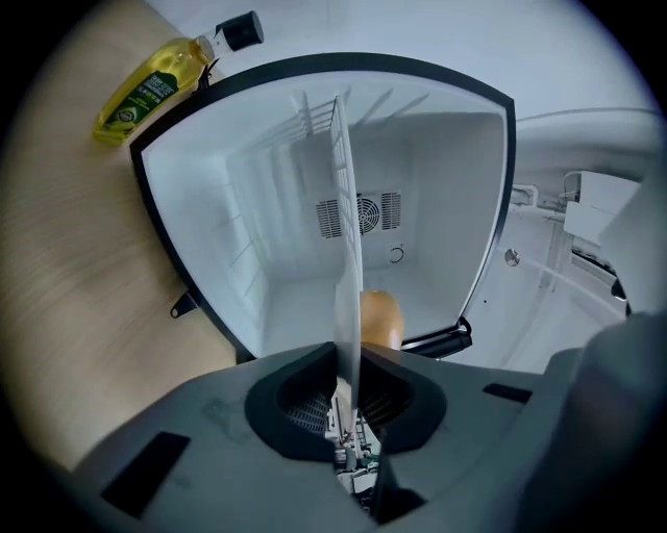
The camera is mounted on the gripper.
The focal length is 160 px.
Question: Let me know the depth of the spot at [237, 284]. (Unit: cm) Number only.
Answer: 23.5

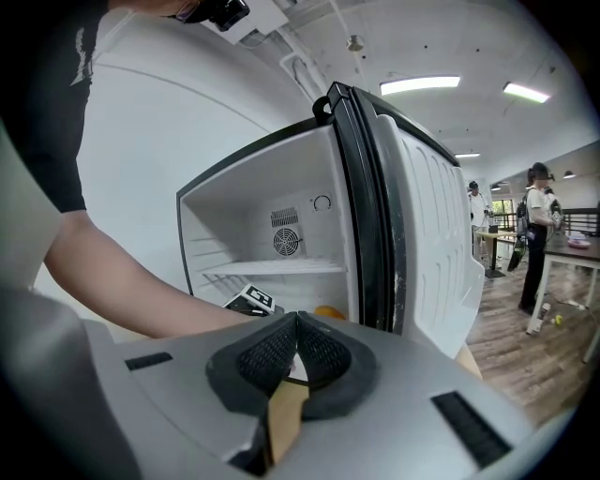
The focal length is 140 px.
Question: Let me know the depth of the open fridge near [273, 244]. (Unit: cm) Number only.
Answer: 41.5

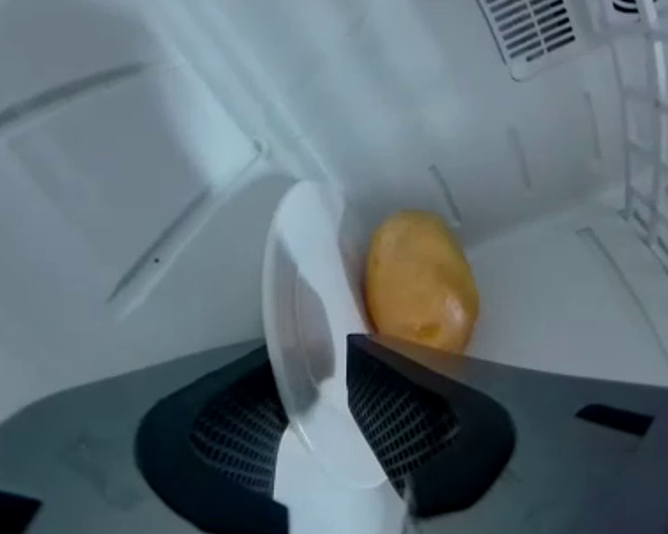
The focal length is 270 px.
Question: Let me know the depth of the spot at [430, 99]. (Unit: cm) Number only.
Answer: 13.7

